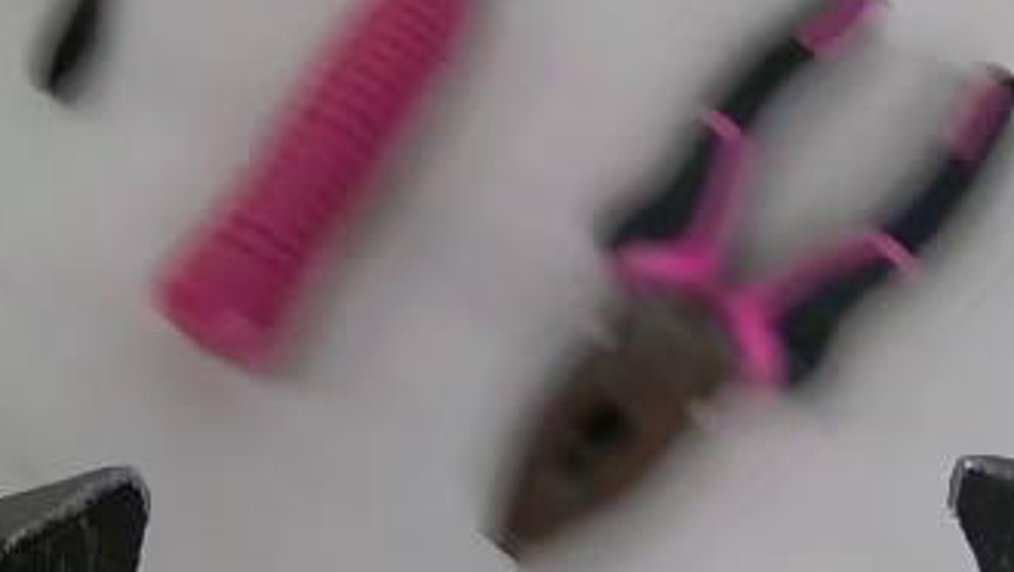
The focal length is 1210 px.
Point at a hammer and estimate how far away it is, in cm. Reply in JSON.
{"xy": [231, 284], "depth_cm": 21.0}
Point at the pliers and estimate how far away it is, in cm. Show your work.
Position in the image: (695, 327)
Opposite edges: (633, 206), (819, 363)
Apparent size = sqrt((819 - 633)^2 + (363 - 206)^2) = 243 px
Physical size: about 4.5 cm
Depth = focal length * physical size / apparent size = 1210 * 4.5 / 243 = 22.4 cm
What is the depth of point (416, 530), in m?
0.207
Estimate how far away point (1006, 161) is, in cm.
25.5
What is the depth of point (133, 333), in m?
0.215
